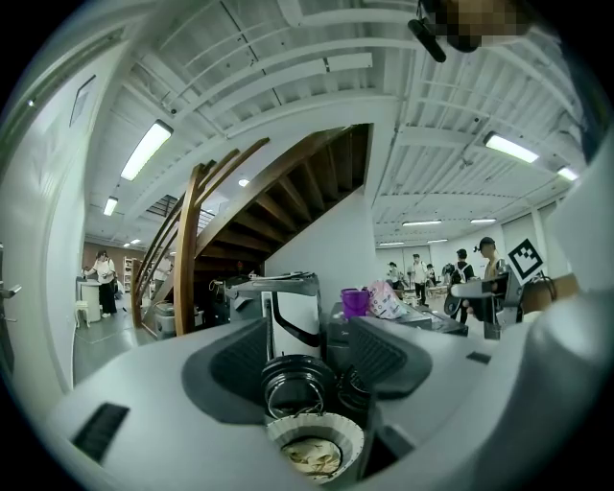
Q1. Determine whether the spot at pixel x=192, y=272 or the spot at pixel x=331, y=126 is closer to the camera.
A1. The closer one is the spot at pixel x=331, y=126.

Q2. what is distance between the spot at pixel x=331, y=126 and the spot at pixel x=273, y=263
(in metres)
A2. They're about 2.01 metres apart.

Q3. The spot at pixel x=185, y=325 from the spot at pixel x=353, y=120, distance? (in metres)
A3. Roughly 2.39 metres in a straight line.

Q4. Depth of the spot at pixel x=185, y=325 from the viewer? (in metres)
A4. It's about 1.04 metres away.

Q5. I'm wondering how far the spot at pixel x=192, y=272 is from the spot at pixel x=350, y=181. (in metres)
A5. That's roughly 2.25 metres.

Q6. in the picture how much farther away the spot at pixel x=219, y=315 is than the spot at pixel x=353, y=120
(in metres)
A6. Close to 0.63 metres.

